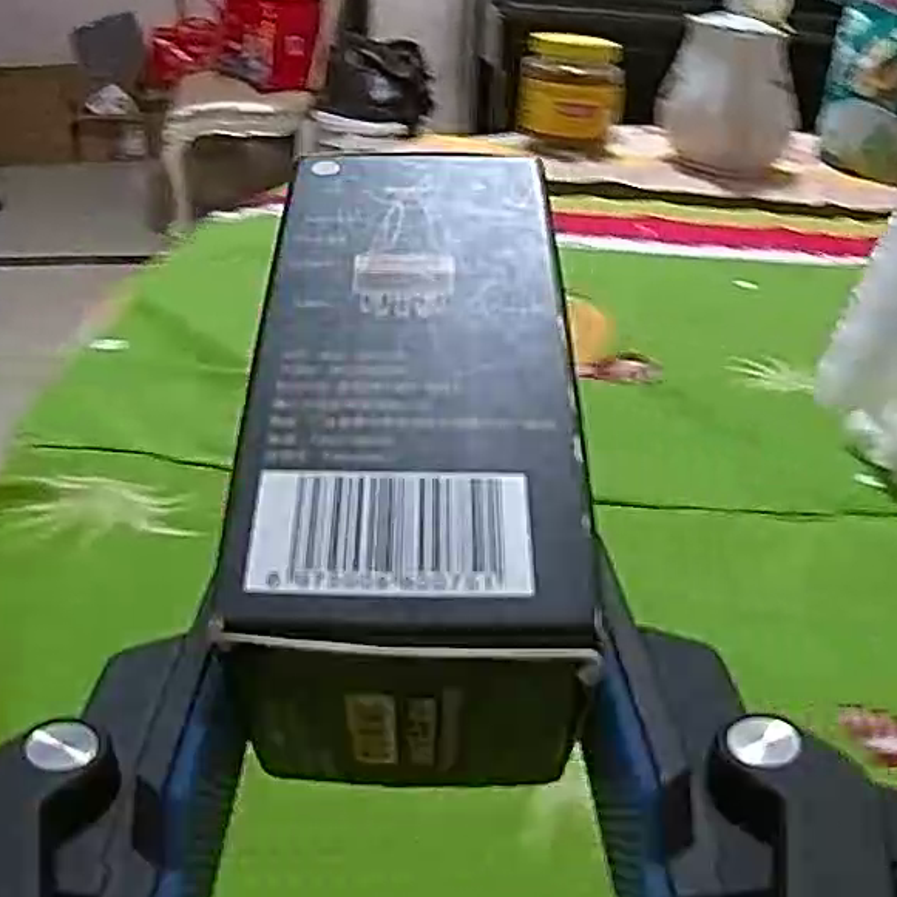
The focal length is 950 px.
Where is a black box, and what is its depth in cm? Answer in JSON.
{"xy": [409, 400], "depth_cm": 10.6}
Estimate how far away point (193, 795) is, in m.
0.076
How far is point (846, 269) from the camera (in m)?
0.614
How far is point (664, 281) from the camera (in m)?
0.566
